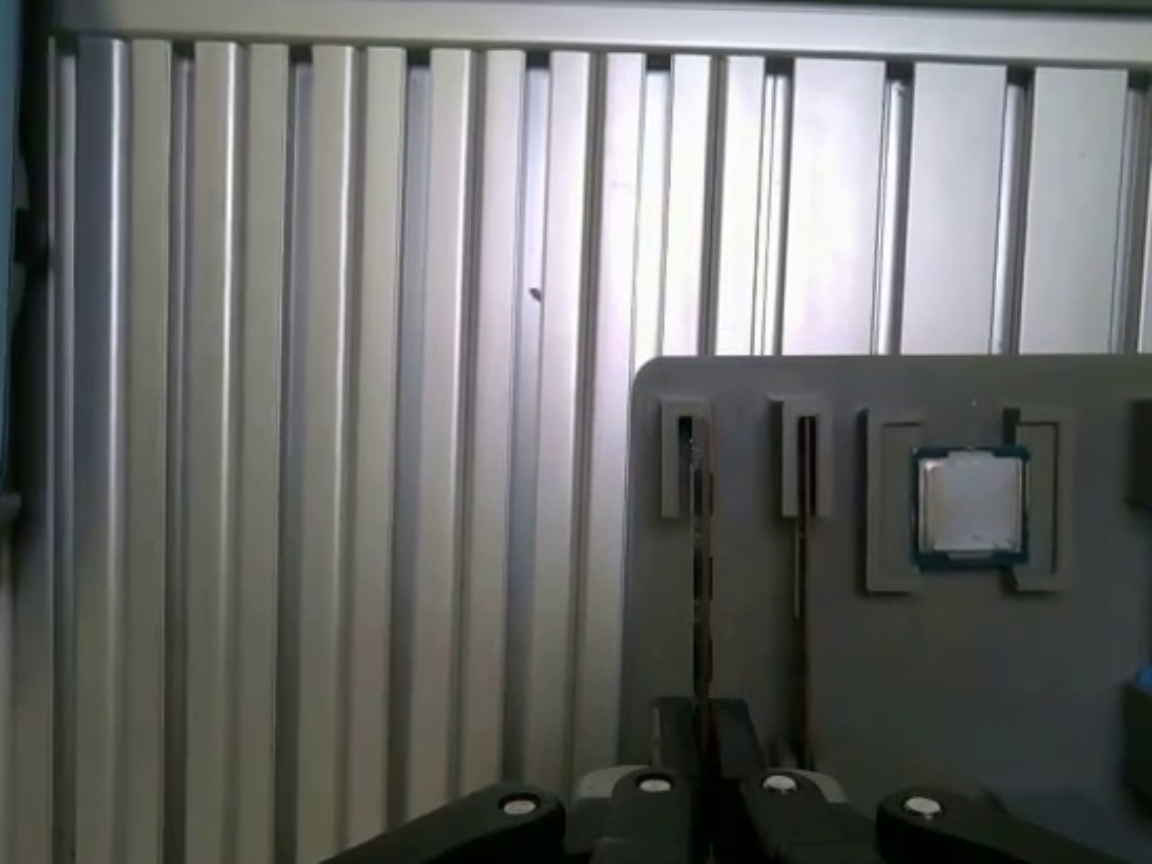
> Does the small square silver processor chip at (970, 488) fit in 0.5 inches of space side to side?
No.
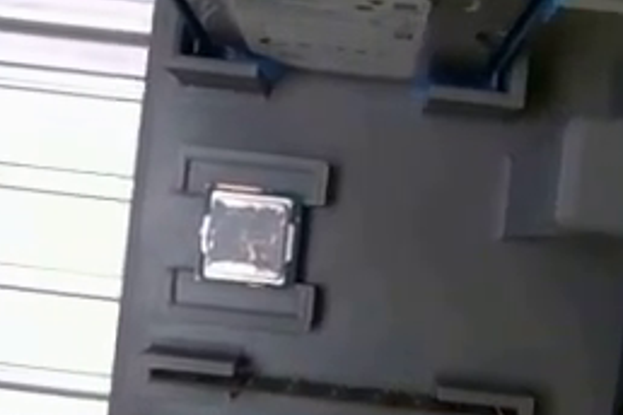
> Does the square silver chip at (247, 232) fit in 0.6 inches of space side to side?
No.
